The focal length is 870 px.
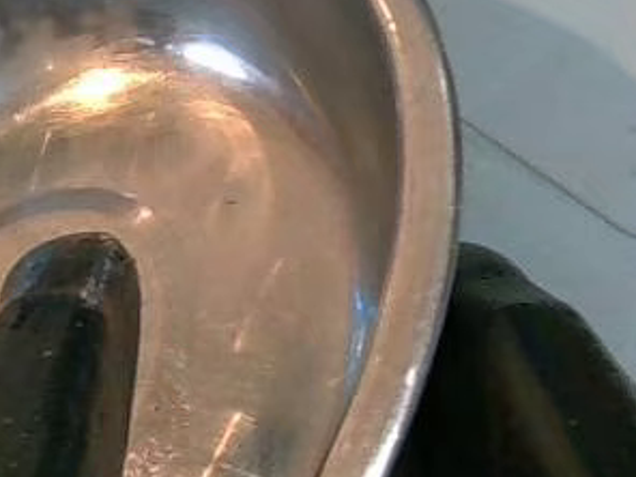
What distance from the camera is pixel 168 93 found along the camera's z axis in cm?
16.2

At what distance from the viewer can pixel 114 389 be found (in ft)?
0.258

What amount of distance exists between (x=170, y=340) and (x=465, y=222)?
0.048 metres

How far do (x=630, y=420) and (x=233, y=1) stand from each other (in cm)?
9.8

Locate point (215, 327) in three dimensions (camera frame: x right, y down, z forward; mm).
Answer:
(-15, 13, 129)

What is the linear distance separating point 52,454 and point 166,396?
6.2 cm

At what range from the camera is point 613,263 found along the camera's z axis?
0.100 m

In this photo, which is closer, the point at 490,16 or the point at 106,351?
the point at 106,351

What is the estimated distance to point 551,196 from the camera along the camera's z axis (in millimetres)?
108

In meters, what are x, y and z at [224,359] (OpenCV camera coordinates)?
(-0.014, 0.017, 0.124)

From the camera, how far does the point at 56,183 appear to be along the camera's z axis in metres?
0.167

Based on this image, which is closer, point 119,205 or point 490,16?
point 490,16

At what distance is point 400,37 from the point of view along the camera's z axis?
105 millimetres

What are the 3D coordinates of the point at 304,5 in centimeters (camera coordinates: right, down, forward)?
(-0.2, -3.5, 13.0)

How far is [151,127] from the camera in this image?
0.528ft

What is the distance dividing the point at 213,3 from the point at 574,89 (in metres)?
0.065

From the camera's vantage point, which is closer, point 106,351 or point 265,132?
point 106,351

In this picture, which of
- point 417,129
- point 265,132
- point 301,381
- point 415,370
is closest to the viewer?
point 415,370

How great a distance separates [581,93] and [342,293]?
0.132 ft

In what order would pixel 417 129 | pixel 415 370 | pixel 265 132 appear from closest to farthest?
pixel 415 370 < pixel 417 129 < pixel 265 132

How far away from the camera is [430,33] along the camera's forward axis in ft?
0.347

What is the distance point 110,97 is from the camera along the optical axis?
170mm
